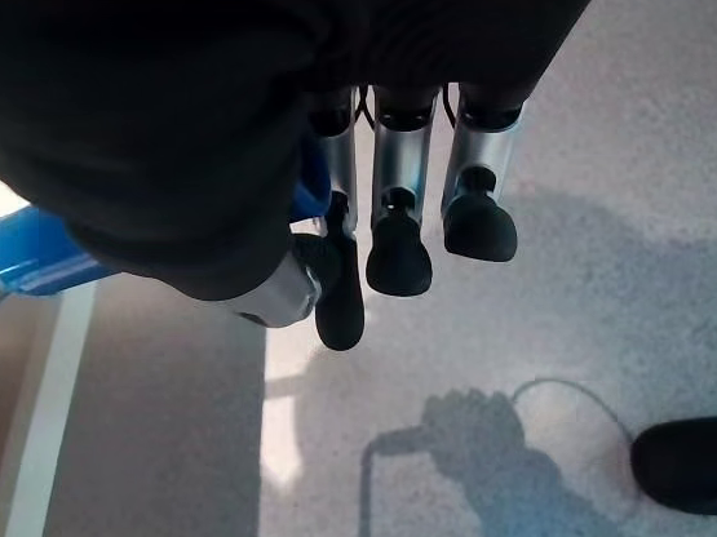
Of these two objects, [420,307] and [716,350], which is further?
[420,307]

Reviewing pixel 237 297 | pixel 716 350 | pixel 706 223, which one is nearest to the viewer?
pixel 237 297

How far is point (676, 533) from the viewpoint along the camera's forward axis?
11.87 inches

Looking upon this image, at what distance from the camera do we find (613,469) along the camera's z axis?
33.4 cm

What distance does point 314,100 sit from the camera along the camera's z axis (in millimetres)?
105

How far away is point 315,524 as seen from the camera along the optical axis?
1.305 feet

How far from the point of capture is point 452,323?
43.6cm

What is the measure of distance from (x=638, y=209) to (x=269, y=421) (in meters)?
0.453

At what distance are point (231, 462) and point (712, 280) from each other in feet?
1.699

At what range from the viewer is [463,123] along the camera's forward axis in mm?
122

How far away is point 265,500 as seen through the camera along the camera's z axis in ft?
1.398

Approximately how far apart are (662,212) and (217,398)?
1.741 feet

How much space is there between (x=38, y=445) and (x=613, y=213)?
551 mm

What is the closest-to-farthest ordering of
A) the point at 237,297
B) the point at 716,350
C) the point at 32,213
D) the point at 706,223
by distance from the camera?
the point at 237,297
the point at 32,213
the point at 716,350
the point at 706,223

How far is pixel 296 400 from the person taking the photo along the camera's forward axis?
18.23 inches

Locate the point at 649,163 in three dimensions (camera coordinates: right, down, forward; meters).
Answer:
(0.298, -0.107, 0.435)

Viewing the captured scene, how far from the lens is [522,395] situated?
1.254 ft

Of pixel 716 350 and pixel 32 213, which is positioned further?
pixel 716 350

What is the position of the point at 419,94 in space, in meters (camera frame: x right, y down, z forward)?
(0.017, -0.048, 0.118)

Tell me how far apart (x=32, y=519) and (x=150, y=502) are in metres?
0.223

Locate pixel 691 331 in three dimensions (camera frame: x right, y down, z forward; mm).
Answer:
(289, 55, 358)

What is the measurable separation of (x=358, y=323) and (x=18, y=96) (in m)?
0.095
